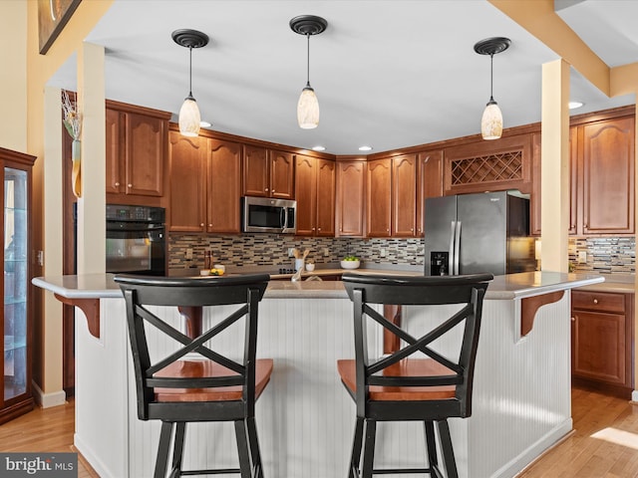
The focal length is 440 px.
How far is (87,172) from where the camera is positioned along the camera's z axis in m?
2.35

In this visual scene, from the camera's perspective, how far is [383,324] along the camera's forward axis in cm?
133

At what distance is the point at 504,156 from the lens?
439 centimetres

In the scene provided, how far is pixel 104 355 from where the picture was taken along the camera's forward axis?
2.09 metres

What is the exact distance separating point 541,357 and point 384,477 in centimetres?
118

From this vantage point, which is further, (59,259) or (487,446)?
(59,259)

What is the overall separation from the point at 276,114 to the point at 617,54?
98.8 inches

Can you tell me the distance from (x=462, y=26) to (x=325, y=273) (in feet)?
10.9

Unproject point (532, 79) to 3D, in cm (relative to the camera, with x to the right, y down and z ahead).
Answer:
(143, -107, 291)

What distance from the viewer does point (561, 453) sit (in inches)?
95.6

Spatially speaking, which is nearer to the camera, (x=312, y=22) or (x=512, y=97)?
(x=312, y=22)

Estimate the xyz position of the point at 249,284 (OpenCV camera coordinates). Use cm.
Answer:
(-21, 14, 135)

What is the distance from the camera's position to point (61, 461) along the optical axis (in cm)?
231

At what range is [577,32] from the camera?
2.62 m

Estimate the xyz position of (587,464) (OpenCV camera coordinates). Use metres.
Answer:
(1.43, 1.20, 2.31)

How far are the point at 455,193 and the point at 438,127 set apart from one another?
825 mm

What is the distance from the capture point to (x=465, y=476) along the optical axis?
1878 millimetres

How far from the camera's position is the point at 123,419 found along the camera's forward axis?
1959mm

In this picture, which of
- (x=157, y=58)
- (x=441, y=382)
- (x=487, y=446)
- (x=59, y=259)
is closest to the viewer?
(x=441, y=382)

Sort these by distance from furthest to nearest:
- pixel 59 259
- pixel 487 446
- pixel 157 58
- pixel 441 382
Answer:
pixel 59 259 > pixel 157 58 > pixel 487 446 > pixel 441 382

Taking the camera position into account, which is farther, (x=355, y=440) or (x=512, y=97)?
(x=512, y=97)

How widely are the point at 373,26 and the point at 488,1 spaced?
21.4 inches

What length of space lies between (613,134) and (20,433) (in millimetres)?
4855
